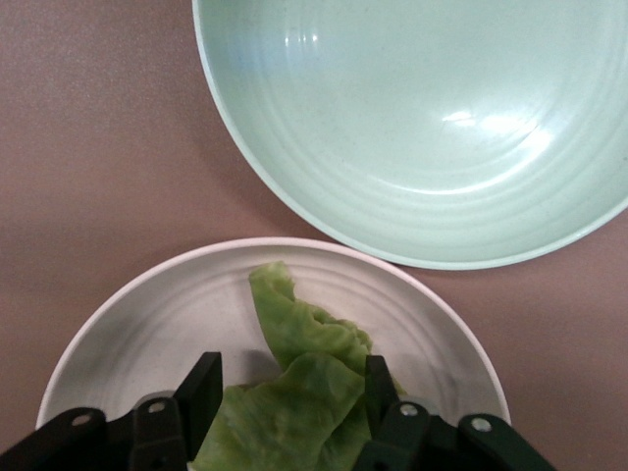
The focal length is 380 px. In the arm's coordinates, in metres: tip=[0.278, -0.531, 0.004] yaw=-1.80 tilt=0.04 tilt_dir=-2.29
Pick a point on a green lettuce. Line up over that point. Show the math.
Green lettuce: at (299, 392)
Spot straight below the gripper: (293, 383)
Offset right in the image ≈ 0.003 m
Offset up in the image ≈ 0.001 m
Image right, in the arm's axes = (cos(yaw), sin(yaw)) = (cos(-1.80), sin(-1.80)) = (-0.227, -0.974)
Image up, in the arm's axes = (-sin(yaw), cos(yaw)) = (0.974, -0.227)
Move = offset right × image right + offset up × image up = 0.003 × (-0.227, -0.974) + 0.001 × (0.974, -0.227) = (0.000, -0.003) m
Target = tip + move = (0.278, -0.531) + (0.000, -0.003) = (0.278, -0.534) m
Distance to move = √(0.000² + (-0.003)²) = 0.003 m
Already lined up (within 0.02 m)? 0.003 < 0.02, so yes
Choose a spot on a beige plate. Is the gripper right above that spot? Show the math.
Beige plate: at (148, 320)
Spot straight below the gripper: (293, 383)
Offset right in the image ≈ -0.059 m
Offset up in the image ≈ 0.029 m
Image right, in the arm's axes = (cos(yaw), sin(yaw)) = (cos(-1.80), sin(-1.80)) = (-0.227, -0.974)
Image up, in the arm's axes = (-sin(yaw), cos(yaw)) = (0.974, -0.227)
Move = offset right × image right + offset up × image up = -0.059 × (-0.227, -0.974) + 0.029 × (0.974, -0.227) = (0.042, 0.051) m
Target = tip + move = (0.278, -0.531) + (0.042, 0.051) = (0.320, -0.480) m
Distance to move = √(0.042² + 0.051²) = 0.066 m
Lined up (within 0.02 m)? 0.066 ≥ 0.02, so no
